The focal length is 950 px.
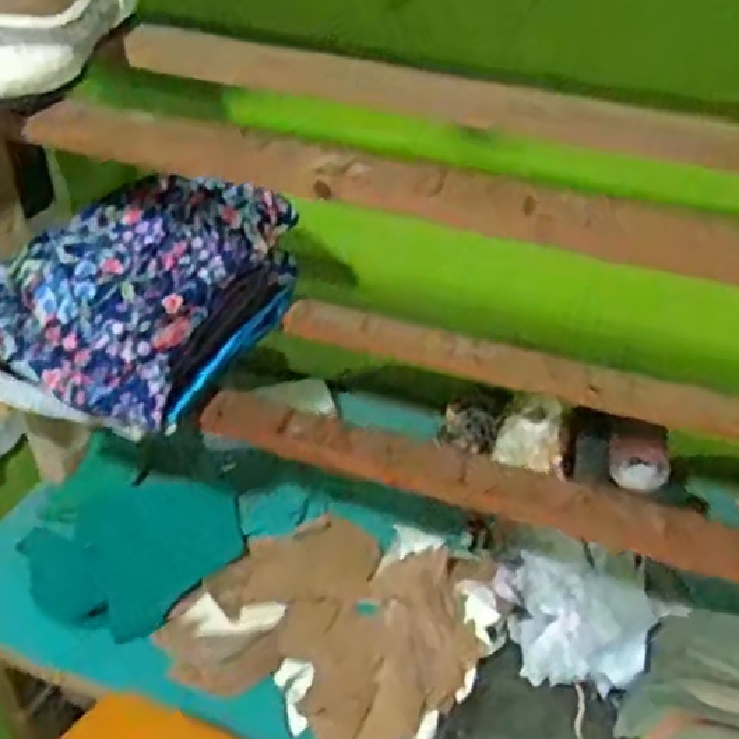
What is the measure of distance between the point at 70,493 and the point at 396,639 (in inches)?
15.48

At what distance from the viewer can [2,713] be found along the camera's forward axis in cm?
107.5

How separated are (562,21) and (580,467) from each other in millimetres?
476

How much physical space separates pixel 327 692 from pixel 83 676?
230 millimetres

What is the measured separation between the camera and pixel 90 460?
3.496 feet

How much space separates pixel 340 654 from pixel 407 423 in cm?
36.8

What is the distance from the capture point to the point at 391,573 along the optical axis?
0.935 metres

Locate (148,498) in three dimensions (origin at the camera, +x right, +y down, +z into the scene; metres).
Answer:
(-0.238, 0.139, 1.029)

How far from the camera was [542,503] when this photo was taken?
0.708 m

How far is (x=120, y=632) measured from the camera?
92.1 cm

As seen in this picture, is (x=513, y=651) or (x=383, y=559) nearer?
(x=513, y=651)

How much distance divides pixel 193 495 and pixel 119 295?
13.55 inches

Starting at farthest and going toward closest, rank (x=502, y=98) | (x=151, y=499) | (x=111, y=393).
(x=151, y=499) > (x=502, y=98) > (x=111, y=393)

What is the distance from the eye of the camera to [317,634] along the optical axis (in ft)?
2.971

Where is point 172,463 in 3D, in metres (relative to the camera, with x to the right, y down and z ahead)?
(-0.221, 0.105, 1.072)

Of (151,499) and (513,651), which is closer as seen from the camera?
(513,651)

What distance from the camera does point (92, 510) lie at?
1020 millimetres

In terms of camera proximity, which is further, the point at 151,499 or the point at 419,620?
the point at 151,499

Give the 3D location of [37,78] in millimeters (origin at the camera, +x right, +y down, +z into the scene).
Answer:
(-226, -198, 650)

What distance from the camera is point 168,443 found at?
106.8 centimetres

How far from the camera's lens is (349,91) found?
2.619 ft

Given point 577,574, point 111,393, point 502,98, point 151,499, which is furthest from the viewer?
point 151,499

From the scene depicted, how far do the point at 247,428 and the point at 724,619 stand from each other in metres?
0.461
